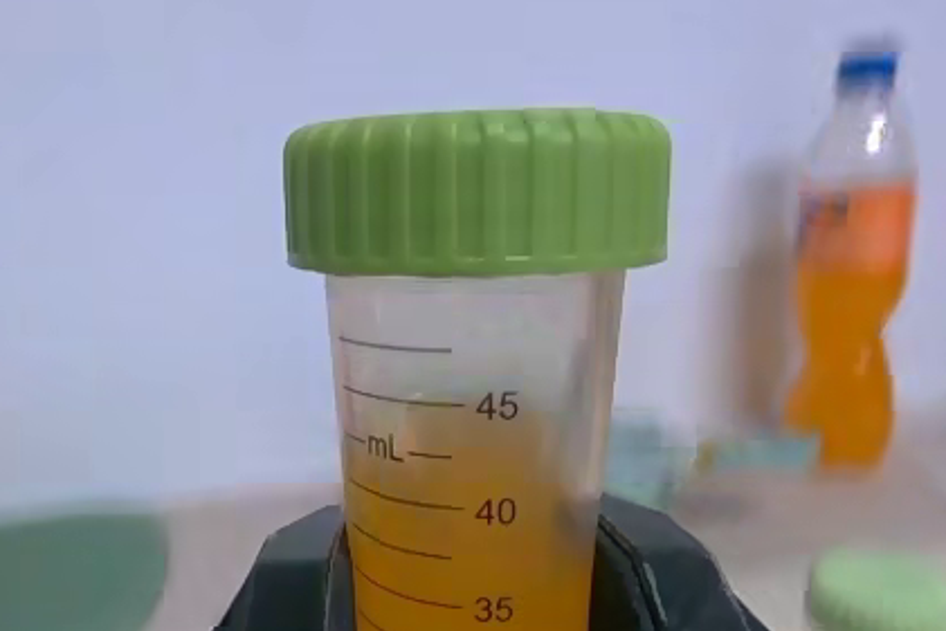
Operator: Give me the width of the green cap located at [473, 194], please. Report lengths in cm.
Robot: Roughly 1.2cm.
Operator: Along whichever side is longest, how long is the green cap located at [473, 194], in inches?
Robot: Roughly 1.3in at its longest.
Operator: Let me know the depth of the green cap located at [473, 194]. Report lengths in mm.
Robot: 69mm or so.
